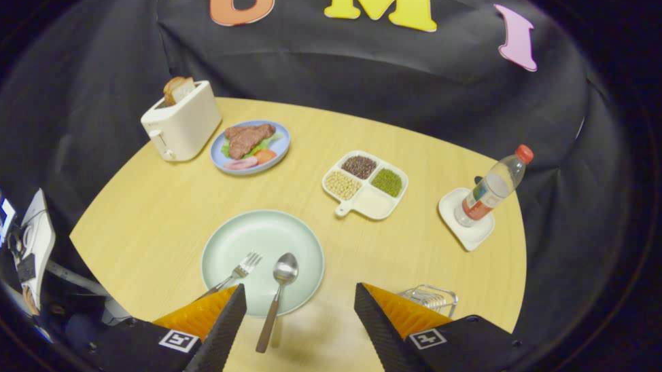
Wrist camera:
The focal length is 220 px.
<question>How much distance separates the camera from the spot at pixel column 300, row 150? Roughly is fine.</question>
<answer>Roughly 531 mm.</answer>
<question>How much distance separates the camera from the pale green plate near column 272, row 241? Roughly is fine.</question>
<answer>Roughly 348 mm.</answer>
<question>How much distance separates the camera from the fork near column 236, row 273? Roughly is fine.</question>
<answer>Roughly 298 mm.</answer>
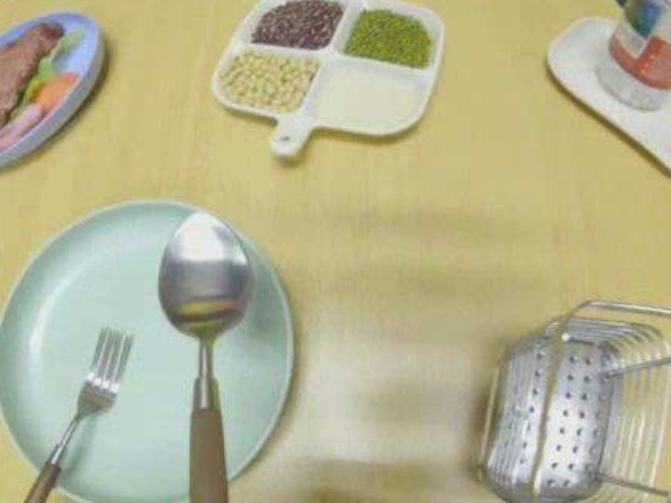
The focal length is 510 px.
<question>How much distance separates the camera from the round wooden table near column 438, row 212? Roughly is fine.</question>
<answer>Roughly 313 mm.</answer>
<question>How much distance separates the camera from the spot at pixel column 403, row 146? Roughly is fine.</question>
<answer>Roughly 335 mm.</answer>
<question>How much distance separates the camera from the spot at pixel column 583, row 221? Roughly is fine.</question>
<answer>Roughly 302 mm.</answer>
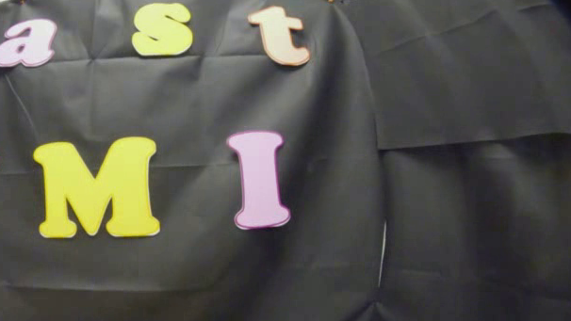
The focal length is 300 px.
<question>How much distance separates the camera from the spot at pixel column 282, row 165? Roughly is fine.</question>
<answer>Roughly 889 mm.</answer>
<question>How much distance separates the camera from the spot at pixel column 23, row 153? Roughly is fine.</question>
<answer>Roughly 598 mm.</answer>
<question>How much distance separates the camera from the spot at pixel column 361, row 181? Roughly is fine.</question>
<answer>Roughly 975 mm.</answer>
